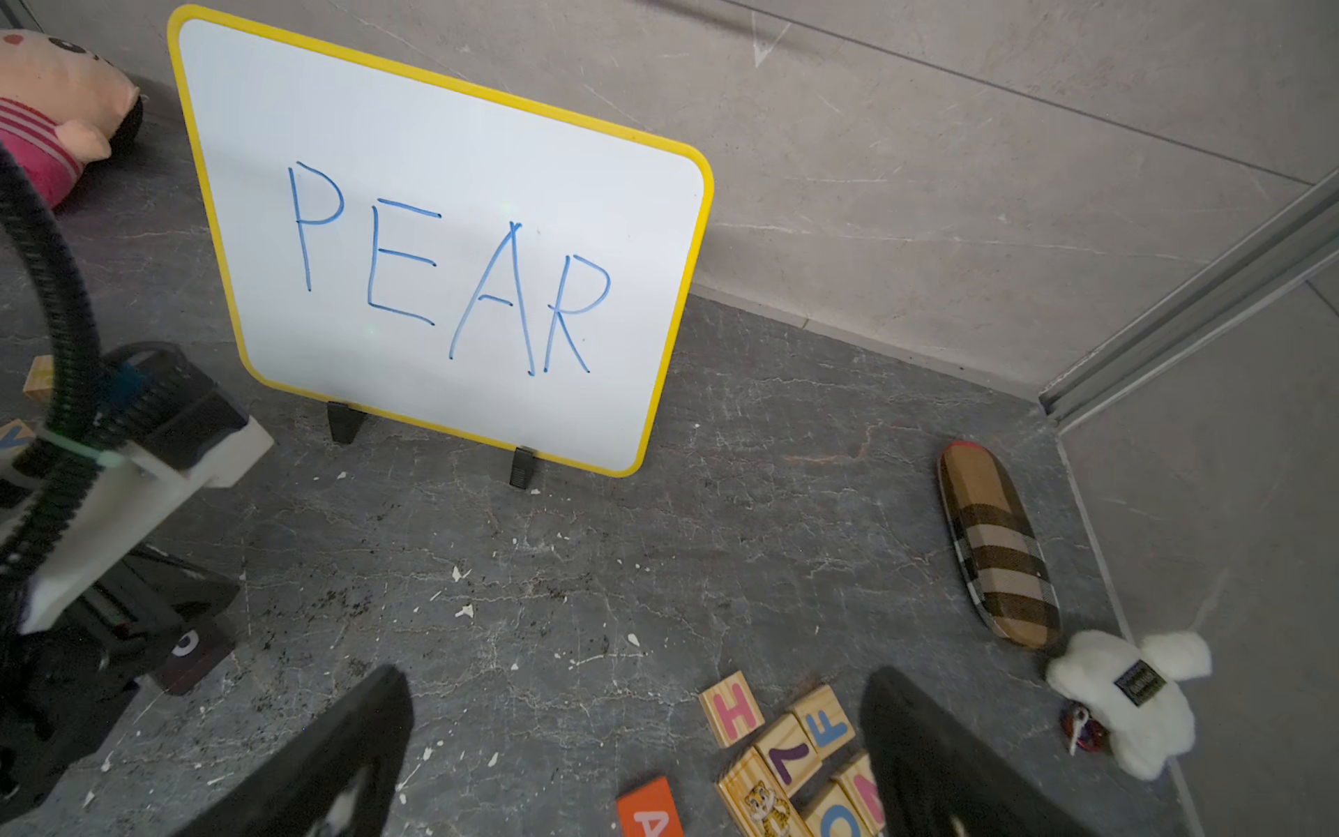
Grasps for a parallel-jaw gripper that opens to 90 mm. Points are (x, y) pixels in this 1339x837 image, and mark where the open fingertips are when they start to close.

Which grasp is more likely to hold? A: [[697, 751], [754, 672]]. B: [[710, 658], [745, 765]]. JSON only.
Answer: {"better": "A", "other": "blocked"}

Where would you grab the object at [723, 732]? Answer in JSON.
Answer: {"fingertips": [[692, 732], [759, 689]]}

